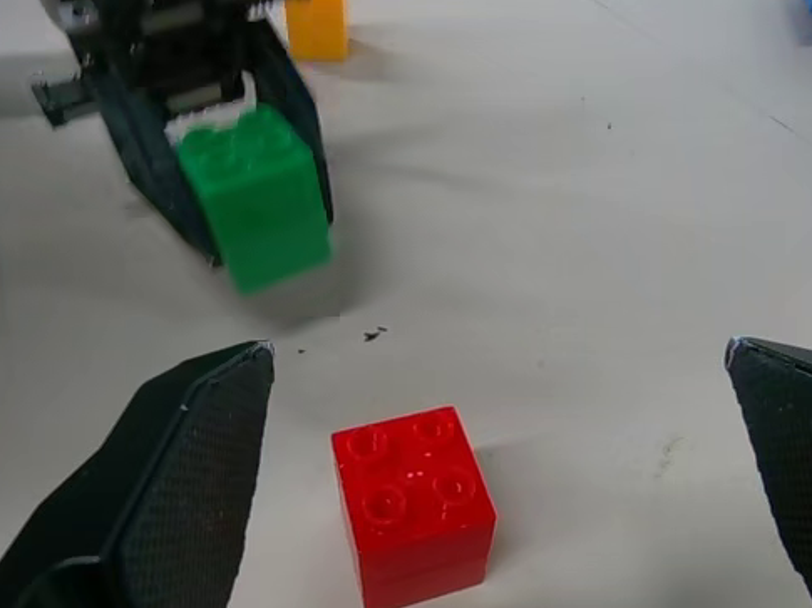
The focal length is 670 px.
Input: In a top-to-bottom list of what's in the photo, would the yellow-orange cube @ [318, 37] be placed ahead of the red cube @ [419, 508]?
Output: Yes
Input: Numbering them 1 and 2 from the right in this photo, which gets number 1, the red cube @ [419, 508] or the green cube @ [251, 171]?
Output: The red cube
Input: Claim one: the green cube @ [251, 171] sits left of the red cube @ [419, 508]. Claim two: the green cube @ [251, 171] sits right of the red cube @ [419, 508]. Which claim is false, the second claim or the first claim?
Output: The second claim
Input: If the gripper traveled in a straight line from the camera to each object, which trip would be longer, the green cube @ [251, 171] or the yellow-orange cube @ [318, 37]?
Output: The yellow-orange cube
